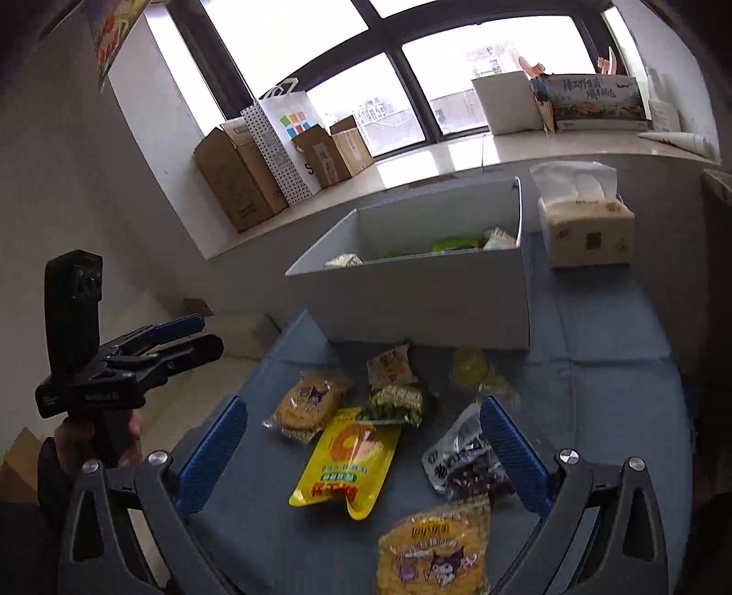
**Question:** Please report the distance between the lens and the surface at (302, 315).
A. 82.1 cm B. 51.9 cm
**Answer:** B

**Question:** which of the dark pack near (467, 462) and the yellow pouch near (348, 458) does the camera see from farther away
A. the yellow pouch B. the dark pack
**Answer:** A

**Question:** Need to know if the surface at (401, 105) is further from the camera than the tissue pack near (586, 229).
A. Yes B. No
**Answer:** A

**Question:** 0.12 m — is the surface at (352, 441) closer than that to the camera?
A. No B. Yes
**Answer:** A

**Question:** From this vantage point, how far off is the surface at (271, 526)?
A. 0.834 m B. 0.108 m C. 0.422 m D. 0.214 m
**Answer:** D

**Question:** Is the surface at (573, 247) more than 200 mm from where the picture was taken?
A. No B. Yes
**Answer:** B

